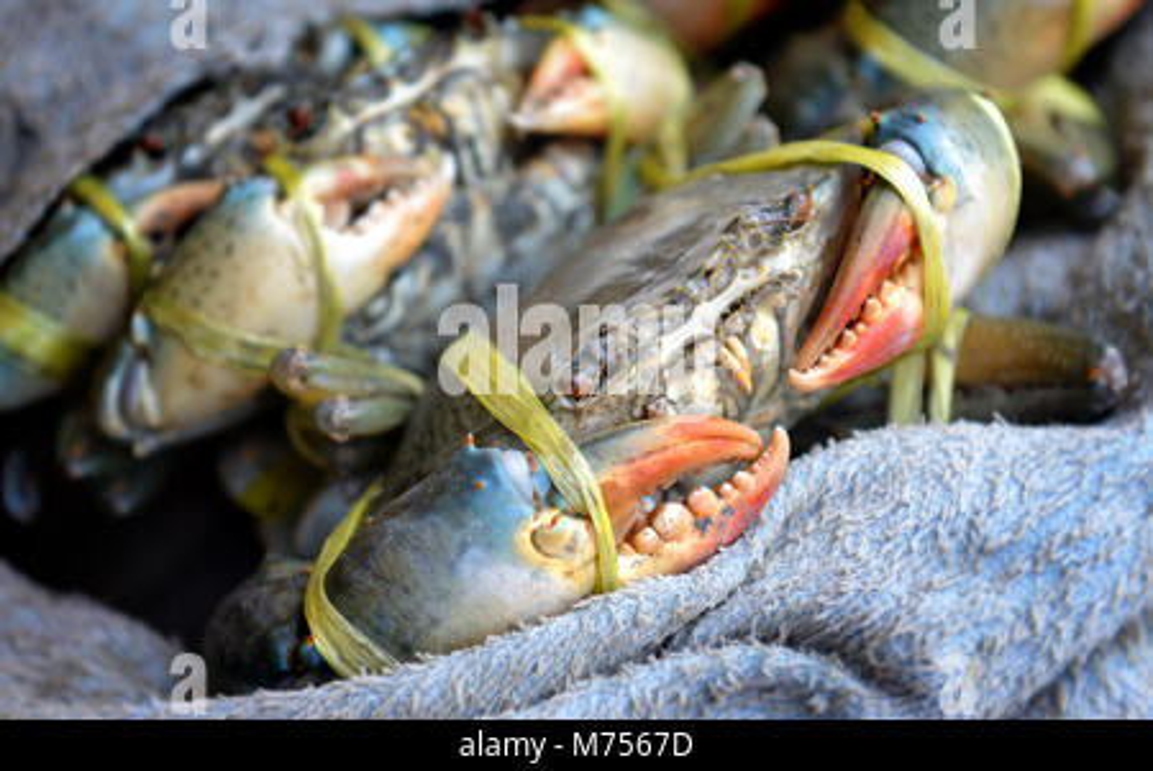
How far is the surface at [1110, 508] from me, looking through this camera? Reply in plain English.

Somewhere near 12.6 inches.

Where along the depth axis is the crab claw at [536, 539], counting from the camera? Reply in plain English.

12.2 inches or so.

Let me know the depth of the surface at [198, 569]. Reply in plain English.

The surface at [198, 569] sits about 18.3 inches away.

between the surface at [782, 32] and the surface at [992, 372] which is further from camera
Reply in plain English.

That would be the surface at [782, 32].

